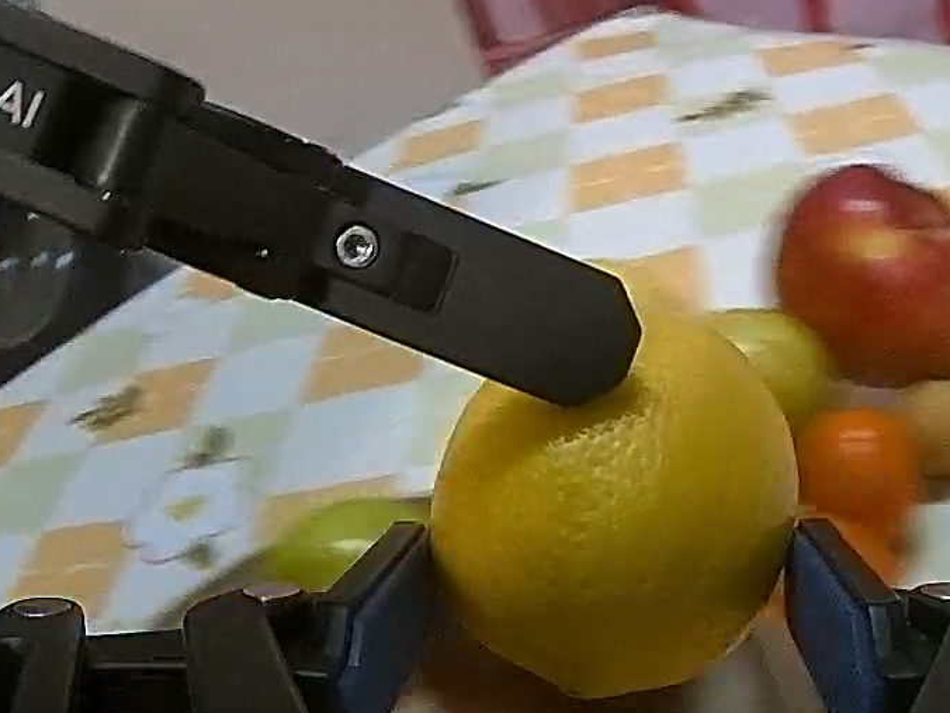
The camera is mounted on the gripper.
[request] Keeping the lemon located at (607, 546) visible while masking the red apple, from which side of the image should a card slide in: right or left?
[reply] Right.
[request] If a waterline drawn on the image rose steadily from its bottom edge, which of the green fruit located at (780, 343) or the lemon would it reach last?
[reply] The green fruit.
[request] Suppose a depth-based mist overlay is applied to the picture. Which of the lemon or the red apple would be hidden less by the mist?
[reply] The lemon.
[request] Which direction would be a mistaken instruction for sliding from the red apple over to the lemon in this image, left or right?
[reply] Right.
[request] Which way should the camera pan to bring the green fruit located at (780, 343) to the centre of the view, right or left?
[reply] Right.
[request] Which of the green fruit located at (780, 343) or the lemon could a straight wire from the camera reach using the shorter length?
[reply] The lemon.
